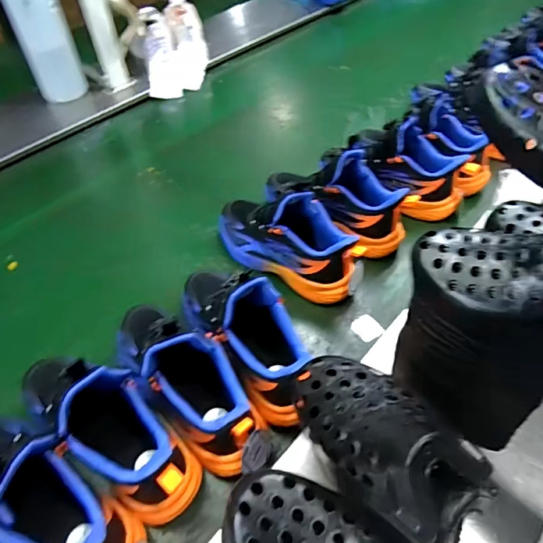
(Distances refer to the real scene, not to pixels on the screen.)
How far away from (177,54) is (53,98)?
1.009 feet

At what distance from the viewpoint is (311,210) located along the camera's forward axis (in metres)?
0.624

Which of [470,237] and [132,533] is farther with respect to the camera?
[132,533]

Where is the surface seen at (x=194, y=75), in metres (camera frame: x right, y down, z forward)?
(-0.189, -0.486, 1.096)

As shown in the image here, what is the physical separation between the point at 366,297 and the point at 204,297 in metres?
0.240

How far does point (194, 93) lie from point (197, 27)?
0.569ft

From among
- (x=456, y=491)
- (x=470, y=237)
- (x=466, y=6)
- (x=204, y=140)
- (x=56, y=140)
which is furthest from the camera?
(x=466, y=6)

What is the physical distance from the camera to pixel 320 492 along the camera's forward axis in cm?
31.7

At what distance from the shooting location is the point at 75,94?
3.462 ft

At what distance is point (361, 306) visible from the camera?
63.4cm

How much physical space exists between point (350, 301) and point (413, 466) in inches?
15.90

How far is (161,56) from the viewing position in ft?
3.412

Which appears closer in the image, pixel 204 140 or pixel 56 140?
pixel 56 140

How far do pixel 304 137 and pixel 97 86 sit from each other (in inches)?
21.79

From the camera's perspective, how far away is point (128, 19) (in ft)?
3.344

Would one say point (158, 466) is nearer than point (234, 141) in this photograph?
Yes

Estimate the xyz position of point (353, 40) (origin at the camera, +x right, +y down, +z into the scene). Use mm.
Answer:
(268, -757, 1439)

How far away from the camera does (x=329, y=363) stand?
356mm

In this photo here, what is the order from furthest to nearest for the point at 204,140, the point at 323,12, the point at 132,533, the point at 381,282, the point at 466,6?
the point at 466,6
the point at 323,12
the point at 204,140
the point at 381,282
the point at 132,533

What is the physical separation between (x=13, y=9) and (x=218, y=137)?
1.703ft

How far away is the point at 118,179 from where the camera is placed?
109.7cm

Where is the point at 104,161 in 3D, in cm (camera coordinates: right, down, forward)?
(-39.6, -26.2, 105.4)

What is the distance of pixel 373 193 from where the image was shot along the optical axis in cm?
66.6
